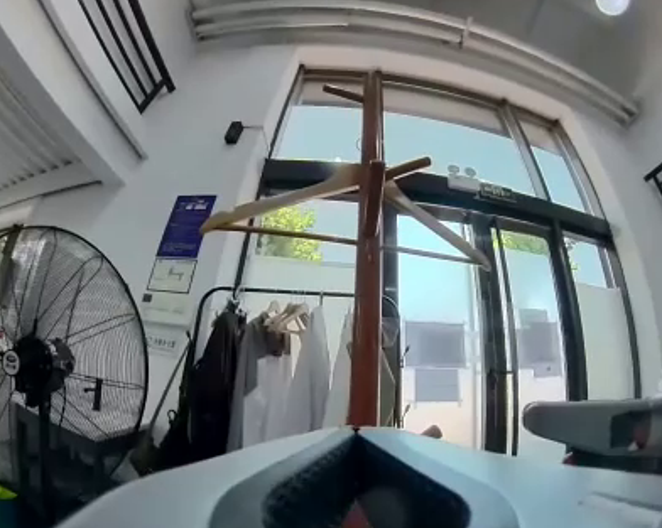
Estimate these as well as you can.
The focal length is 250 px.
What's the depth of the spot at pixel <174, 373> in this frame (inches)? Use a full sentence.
From the viewpoint of this photo, the spot at pixel <174, 373> is 41.5 inches away.
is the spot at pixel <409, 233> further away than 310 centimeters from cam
no
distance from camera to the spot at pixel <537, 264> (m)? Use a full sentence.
From the viewpoint of this photo, the spot at pixel <537, 264> is 1.739 meters away.
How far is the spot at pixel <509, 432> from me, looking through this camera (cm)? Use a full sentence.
Seen from the camera, the spot at pixel <509, 432> lies at a depth of 118.3 centimeters.
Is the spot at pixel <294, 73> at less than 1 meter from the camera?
no
